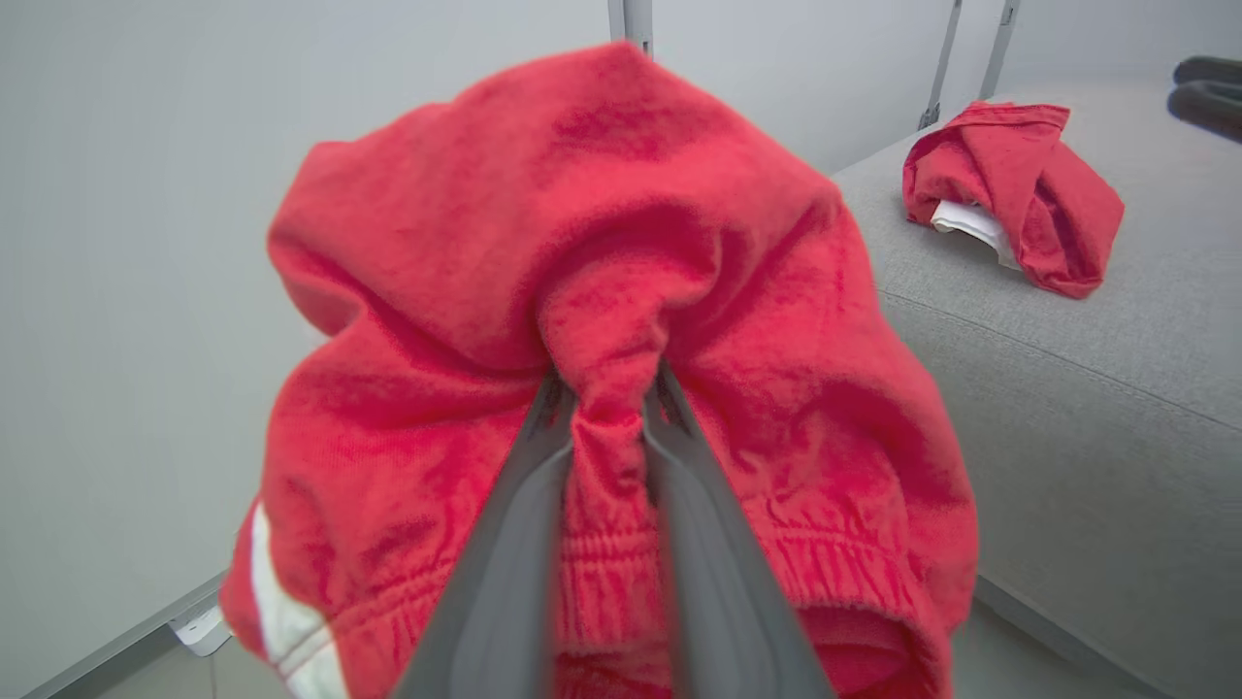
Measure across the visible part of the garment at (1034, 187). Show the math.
Real span ≈ 17.5 cm
Opposite edges: (930, 133), (1117, 231)
Span in the image = sqrt((1117 - 930)^2 + (231 - 133)^2) = 211 px
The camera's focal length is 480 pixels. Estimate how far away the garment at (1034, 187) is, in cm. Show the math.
Distance = focal length * real span / span in the image = 480 * 17.5 / 211 = 39.8 cm
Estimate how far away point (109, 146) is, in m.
0.35
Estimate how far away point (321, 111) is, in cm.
44.1
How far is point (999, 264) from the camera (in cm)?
38.4
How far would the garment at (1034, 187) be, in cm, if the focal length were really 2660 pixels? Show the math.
Distance = focal length * real span / span in the image = 2660 * 17.5 / 211 = 220.6 cm
